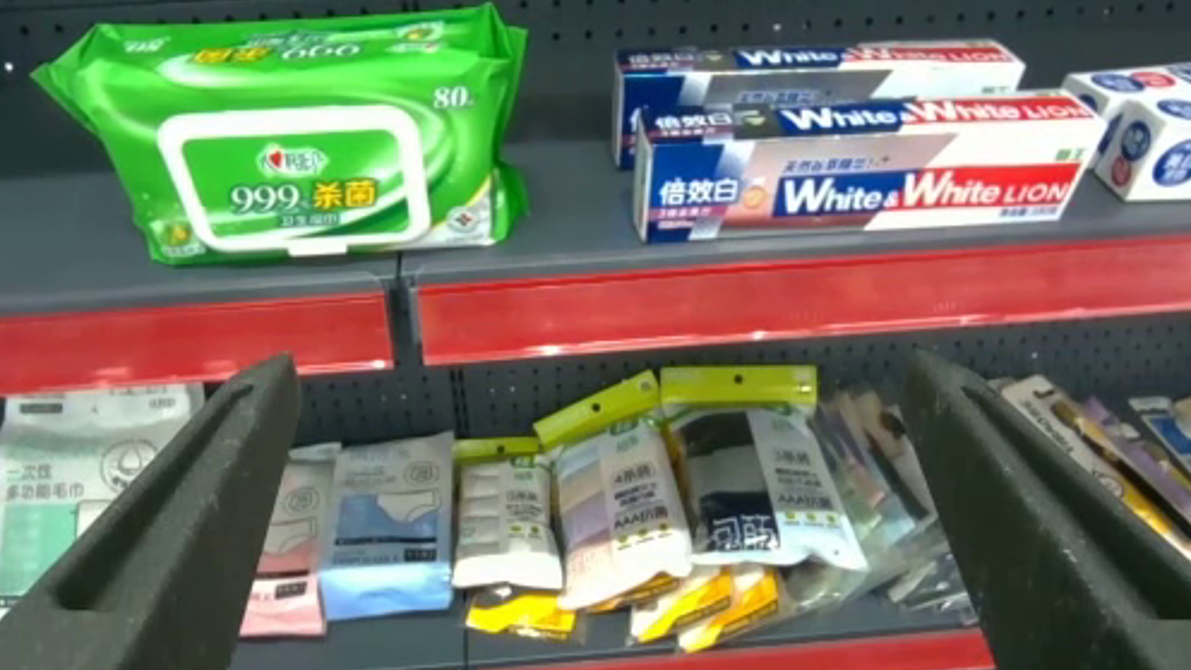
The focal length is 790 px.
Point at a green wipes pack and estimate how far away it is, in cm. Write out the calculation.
Position in the image: (301, 133)
Opposite edges: (107, 146), (506, 126)
Span in the image = sqrt((506 - 107)^2 + (146 - 126)^2) = 400 px
Actual span: about 18.2 cm
Depth = focal length * actual span / span in the image = 790 * 18.2 / 400 = 35.9 cm
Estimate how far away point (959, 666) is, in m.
0.695
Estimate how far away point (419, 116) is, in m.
0.354
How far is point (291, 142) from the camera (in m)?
0.355
